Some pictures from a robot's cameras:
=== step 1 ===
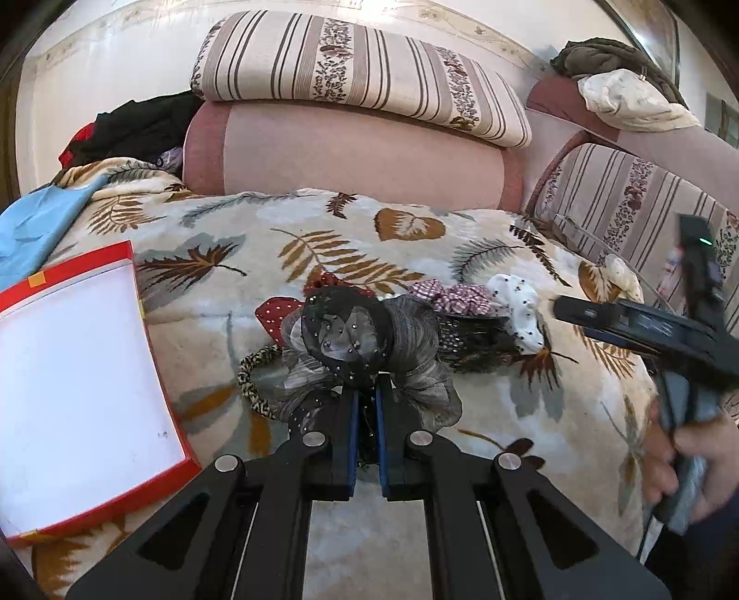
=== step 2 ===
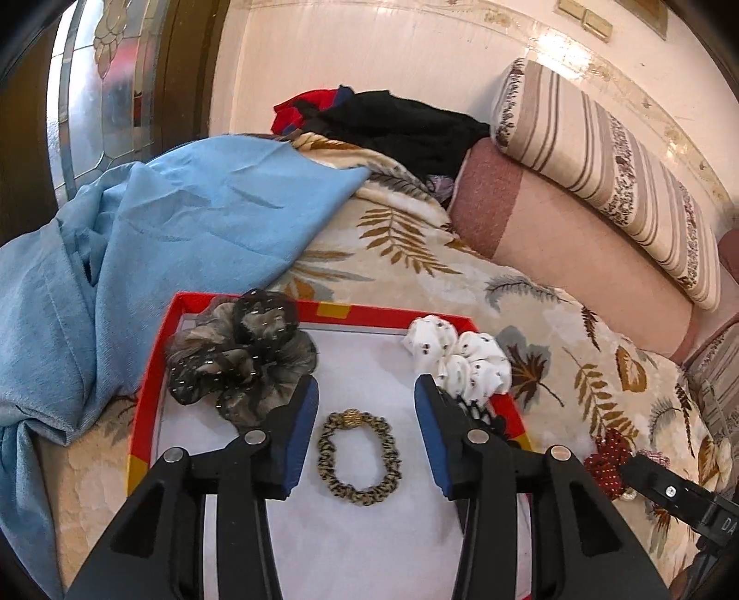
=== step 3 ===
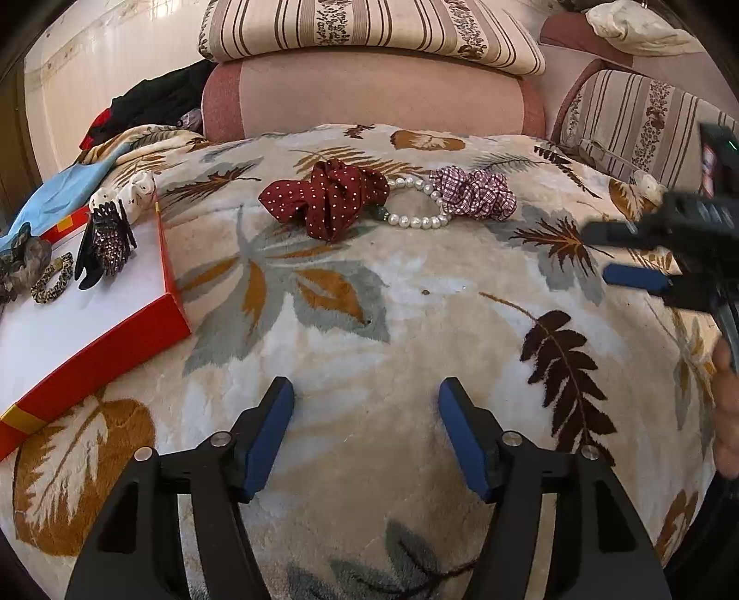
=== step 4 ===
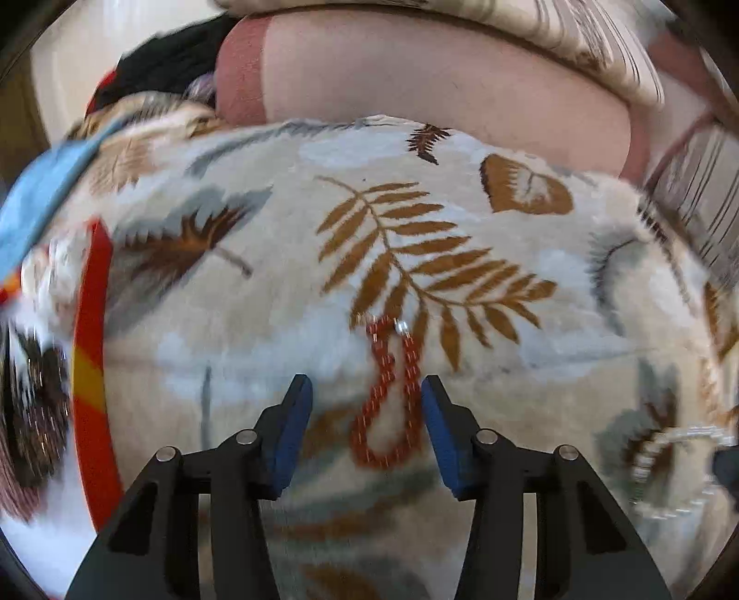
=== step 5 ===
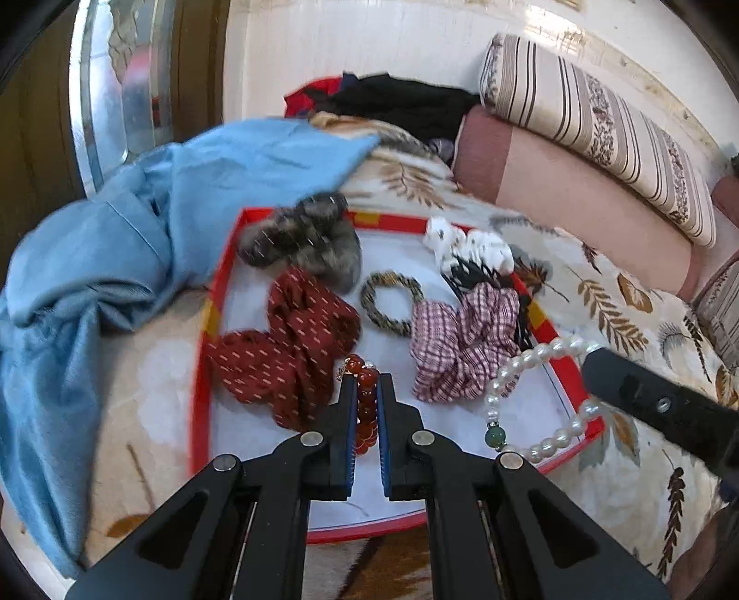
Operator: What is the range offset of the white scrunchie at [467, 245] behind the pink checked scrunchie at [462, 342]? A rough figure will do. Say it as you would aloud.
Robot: Nine centimetres.
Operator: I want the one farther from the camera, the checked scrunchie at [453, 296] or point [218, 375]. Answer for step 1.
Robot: The checked scrunchie at [453, 296].
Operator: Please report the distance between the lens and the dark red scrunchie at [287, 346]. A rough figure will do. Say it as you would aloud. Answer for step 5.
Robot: Fifteen centimetres.
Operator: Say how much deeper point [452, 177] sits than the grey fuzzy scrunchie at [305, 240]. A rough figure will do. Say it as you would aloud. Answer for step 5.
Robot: Thirty-three centimetres.
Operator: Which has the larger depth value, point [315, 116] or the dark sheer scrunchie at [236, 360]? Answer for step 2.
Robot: Point [315, 116].
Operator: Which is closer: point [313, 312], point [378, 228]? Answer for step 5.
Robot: Point [313, 312].
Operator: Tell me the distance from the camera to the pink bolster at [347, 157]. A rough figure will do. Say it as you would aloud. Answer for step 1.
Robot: Forty-nine centimetres.
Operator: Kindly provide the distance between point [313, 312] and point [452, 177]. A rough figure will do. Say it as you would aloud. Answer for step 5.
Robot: Fifty centimetres.
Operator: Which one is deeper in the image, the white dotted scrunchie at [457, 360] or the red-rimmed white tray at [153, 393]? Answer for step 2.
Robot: The white dotted scrunchie.
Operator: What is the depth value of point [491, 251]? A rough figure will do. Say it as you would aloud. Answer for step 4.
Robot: Seventeen centimetres.
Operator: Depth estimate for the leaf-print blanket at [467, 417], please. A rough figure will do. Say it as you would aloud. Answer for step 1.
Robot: Nineteen centimetres.
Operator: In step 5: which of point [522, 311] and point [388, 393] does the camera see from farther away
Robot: Point [522, 311].
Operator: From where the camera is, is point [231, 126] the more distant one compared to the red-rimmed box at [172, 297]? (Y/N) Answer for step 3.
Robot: Y.
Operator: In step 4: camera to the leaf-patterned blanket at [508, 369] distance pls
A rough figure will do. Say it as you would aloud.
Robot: Thirteen centimetres.
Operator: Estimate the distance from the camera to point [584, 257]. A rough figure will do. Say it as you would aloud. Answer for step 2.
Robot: Forty-two centimetres.
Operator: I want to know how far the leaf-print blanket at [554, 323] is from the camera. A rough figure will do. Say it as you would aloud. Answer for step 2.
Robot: Thirty-six centimetres.
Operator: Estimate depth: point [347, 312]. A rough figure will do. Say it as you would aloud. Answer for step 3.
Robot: Fifteen centimetres.
